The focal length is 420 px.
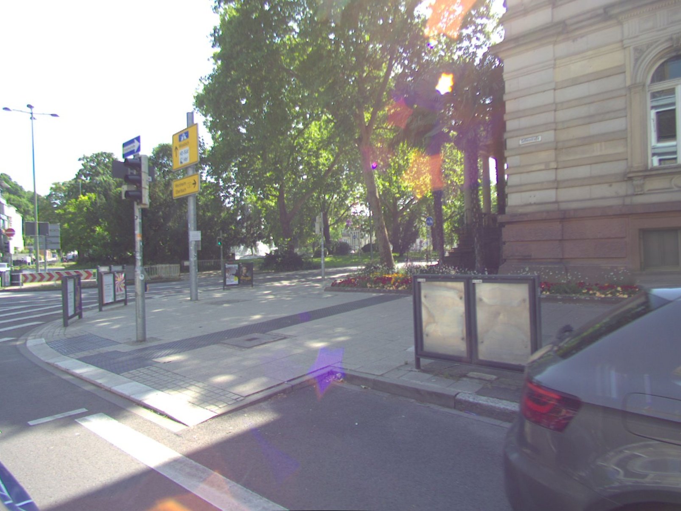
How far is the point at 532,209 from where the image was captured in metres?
11.4

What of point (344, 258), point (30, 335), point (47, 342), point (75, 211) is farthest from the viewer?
point (75, 211)

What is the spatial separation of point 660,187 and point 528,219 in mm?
2811

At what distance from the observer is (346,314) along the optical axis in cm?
958

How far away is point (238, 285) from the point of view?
1826 centimetres

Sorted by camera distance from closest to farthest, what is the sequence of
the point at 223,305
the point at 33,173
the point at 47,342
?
the point at 47,342 → the point at 223,305 → the point at 33,173

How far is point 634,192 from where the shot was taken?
10.1m

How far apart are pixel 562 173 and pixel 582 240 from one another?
1.77 meters

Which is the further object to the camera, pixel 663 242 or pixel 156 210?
pixel 156 210

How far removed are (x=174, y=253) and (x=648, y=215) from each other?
3786cm

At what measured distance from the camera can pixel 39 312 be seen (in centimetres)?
1272

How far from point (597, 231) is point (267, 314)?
26.9 ft

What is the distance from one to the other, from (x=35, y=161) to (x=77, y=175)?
40.5 m

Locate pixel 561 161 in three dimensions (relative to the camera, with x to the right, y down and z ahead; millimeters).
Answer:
(5633, -2347, 11051)

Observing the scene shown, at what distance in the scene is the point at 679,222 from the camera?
960cm

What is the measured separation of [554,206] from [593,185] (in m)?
0.96

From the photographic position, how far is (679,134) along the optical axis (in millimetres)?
9842

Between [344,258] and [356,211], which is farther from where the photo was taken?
[356,211]

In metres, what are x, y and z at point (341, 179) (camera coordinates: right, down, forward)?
(0.01, -7.32, 42.04)

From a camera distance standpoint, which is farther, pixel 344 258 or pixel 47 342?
pixel 344 258

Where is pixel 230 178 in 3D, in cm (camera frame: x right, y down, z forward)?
(-910, -616, 3467)

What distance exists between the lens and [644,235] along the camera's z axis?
1002 centimetres

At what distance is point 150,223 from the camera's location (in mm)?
35143
